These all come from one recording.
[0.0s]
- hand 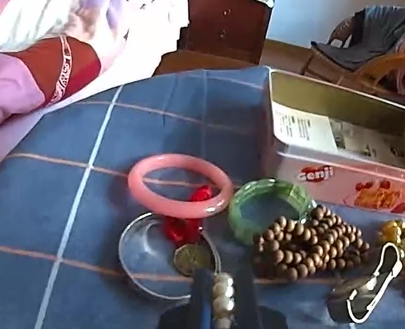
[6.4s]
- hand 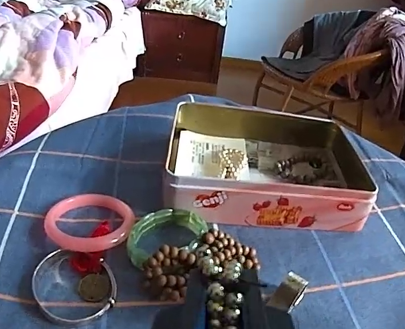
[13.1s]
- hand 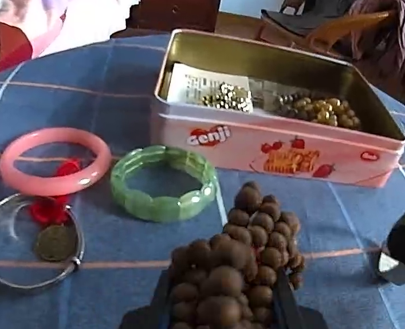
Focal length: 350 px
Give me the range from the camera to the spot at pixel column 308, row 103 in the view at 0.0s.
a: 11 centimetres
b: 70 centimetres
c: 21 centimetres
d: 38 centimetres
d
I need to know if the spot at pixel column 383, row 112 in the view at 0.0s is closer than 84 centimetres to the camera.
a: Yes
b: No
a
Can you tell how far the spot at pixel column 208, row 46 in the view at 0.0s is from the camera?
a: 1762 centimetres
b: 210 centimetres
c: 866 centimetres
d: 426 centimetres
b
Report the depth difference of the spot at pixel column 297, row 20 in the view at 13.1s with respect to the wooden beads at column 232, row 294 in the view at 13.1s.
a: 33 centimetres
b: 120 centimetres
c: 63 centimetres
b
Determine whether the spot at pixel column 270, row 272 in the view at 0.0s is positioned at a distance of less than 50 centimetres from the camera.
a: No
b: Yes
b
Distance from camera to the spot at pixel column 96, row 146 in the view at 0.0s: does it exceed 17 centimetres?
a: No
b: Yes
b
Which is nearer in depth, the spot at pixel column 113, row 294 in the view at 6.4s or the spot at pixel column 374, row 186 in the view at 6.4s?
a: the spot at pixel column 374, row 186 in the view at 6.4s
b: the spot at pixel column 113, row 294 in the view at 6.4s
b
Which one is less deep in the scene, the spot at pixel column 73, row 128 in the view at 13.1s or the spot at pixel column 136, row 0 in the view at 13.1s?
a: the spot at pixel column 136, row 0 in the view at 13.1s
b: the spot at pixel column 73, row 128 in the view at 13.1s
b
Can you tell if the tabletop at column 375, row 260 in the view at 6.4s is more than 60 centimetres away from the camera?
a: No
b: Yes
a
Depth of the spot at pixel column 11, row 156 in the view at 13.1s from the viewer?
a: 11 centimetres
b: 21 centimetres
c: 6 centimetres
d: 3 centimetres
b
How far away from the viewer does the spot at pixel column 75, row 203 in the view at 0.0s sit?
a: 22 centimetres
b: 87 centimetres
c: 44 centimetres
a
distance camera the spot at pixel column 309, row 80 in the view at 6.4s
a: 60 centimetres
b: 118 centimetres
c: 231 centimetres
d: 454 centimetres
b
